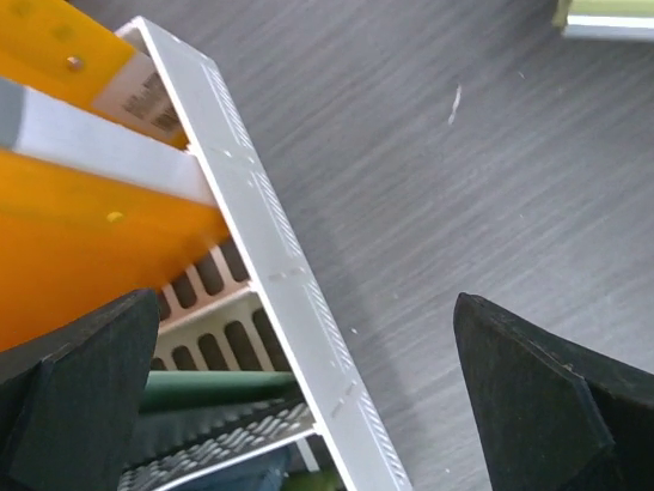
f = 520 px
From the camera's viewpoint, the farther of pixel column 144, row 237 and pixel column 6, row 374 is pixel column 144, row 237.
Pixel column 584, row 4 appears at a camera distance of 0.18 metres.
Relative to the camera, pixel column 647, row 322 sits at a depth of 0.31 metres.
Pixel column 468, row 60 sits 0.32 metres from the camera.
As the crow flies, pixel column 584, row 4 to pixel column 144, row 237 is 0.24 metres.
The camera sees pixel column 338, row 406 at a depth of 0.29 metres.
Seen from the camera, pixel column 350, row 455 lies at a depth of 0.28 metres.
